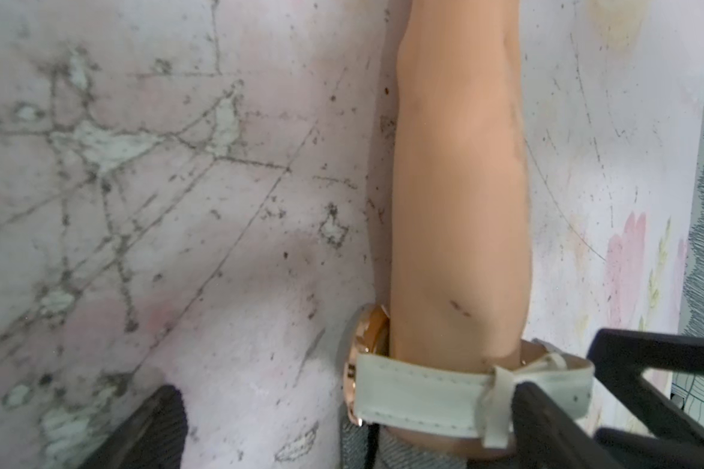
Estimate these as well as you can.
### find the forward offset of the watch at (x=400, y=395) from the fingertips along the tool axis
The watch at (x=400, y=395) is 0.6 cm ahead.

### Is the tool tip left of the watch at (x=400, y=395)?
yes

